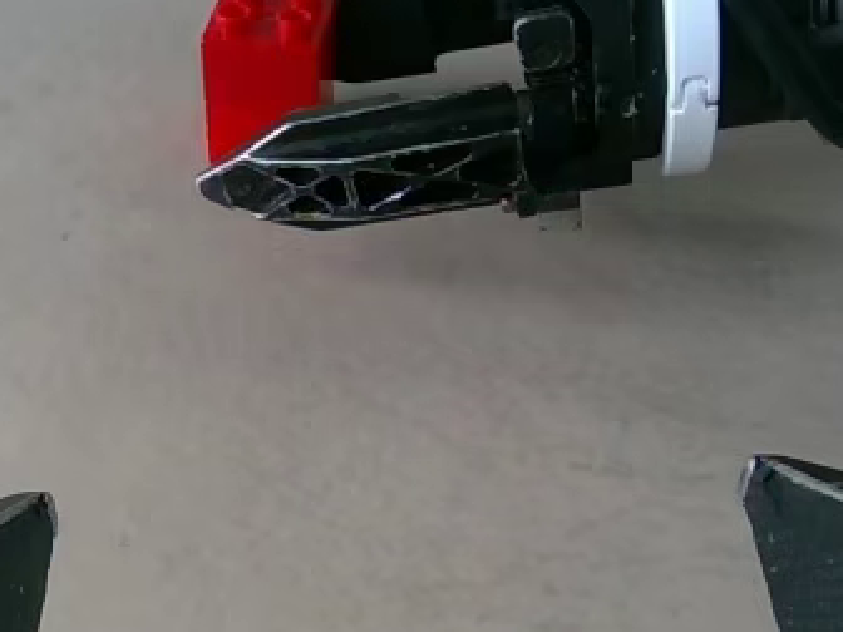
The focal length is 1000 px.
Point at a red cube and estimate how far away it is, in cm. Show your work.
Pixel: (259, 48)
Endpoints: (201, 70), (327, 70)
Span in pixels = 327 − 201 = 126 px
True span ≈ 2.9 cm
Depth = focal length × true span / span in pixels = 1000 × 2.9 / 126 = 23.0 cm
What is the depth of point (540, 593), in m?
0.19
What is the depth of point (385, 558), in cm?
19.8
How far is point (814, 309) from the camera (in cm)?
23.4
